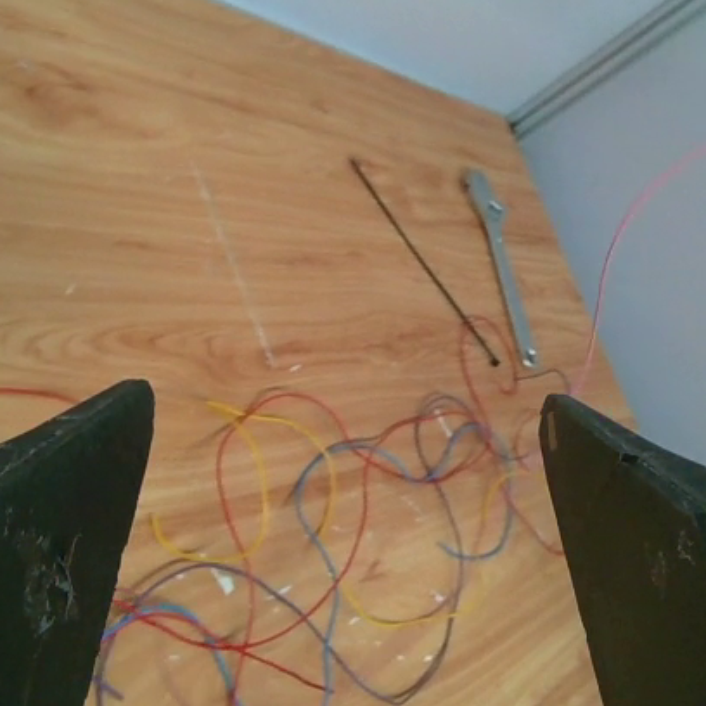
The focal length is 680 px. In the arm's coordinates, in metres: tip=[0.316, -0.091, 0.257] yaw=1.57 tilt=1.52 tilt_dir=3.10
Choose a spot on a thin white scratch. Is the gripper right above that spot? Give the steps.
Thin white scratch: pixel (199, 177)
Spot straight below the gripper: (14, 599)
Error right in the picture ≈ 0.042 m
Error up in the picture ≈ 0.306 m
Picture right, in the arm's axes = (cos(yaw), sin(yaw)) = (cos(1.57), sin(1.57)) = (0.001, 1.000)
Picture up, in the arm's axes = (-sin(yaw), cos(yaw)) = (-1.000, 0.001)
Move = error right × picture right + error up × picture up = 0.042 × (0.001, 1.000) + 0.306 × (-1.000, 0.001) = (-0.306, 0.042) m
Target = tip + move = (0.316, -0.091) + (-0.306, 0.042) = (0.010, -0.049) m
Length of the move = √((-0.306)² + 0.042²) = 0.309 m
Lined up (within 0.02 m)? 0.309 ≥ 0.02, so no
